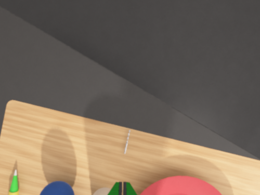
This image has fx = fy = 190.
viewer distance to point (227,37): 1.02 meters
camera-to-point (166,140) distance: 0.39 meters
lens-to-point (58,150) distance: 0.38 meters
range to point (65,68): 0.38 meters
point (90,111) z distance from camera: 0.38 meters
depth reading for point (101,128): 0.38 meters
